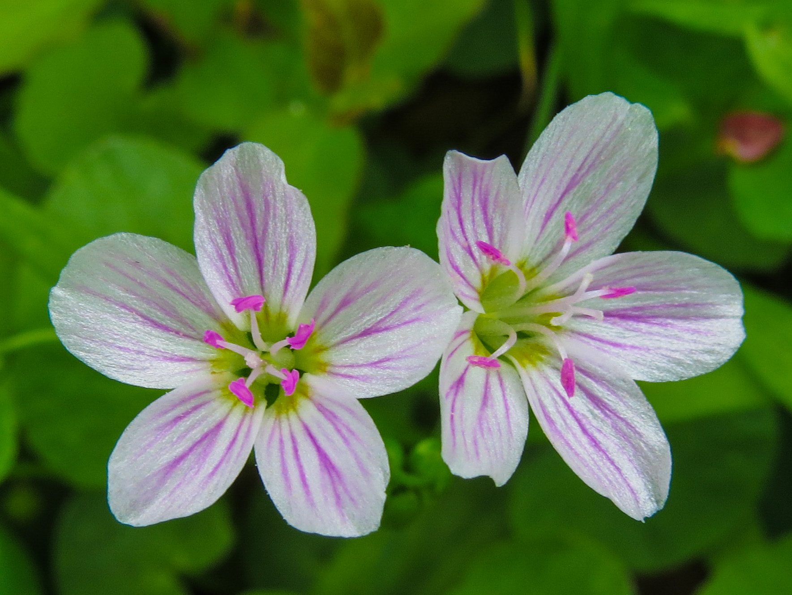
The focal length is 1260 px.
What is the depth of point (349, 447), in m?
0.051
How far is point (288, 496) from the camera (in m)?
0.050
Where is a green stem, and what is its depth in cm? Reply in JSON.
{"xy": [546, 95], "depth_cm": 7.3}
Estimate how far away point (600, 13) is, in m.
0.078
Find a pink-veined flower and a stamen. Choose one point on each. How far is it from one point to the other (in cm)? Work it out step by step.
Pink-veined flower: pixel (573, 306), depth ~ 5.6 cm
Stamen: pixel (561, 253), depth ~ 5.5 cm
Offset across the image ~ 0.2 cm
Depth offset = 5.6 - 5.5 = 0.1 cm
Total distance = sqrt(offset across the image**2 + depth offset**2) = sqrt(0.2**2 + 0.1**2) = 0.2 cm
